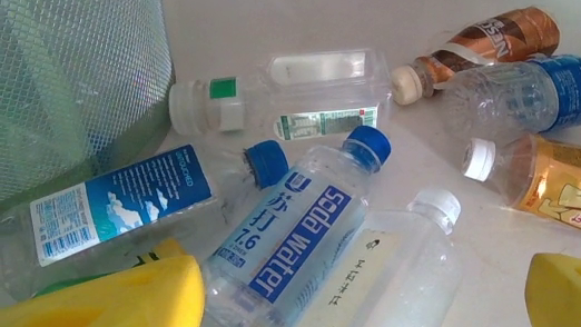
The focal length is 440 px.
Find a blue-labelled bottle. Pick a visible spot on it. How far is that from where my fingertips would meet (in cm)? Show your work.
Where the fingertips would meet: pixel (363, 277), depth ≈ 9.4 cm
Blue-labelled bottle: pixel (271, 266), depth ≈ 22.9 cm
Ahead = object depth - fingertip depth = 22.9 - 9.4 = 13.5 cm
Right of the fingertips ≈ -4.6 cm
Down from the fingertips ≈ 4.4 cm
Total distance = sqrt(ahead^2 + right^2 + down^2) = sqrt(13.5^2 + (-4.6)^2 + 4.4^2) = 14.9 cm
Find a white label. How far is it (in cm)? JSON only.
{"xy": [62, 224], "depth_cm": 23.2}
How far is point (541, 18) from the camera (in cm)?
39.3
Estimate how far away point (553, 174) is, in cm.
29.8
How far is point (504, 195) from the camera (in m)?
0.338
